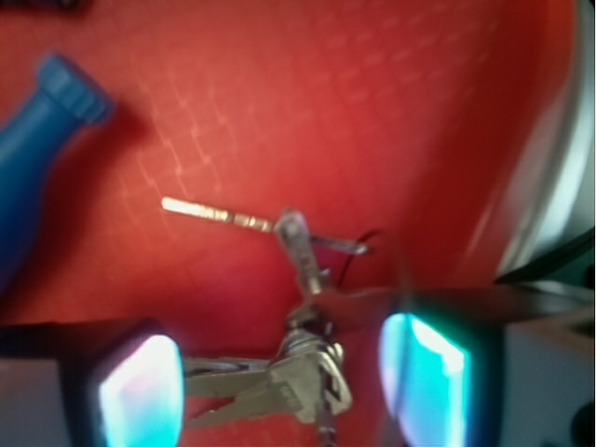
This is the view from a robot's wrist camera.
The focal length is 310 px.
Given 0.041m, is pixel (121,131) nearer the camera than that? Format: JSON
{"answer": false}
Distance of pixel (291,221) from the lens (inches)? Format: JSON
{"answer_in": 3.0}
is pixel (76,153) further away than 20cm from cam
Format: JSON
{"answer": false}
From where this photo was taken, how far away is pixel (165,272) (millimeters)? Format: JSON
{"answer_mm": 87}
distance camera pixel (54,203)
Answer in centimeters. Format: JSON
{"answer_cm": 8.4}
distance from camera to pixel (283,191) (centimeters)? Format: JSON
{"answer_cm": 8.6}
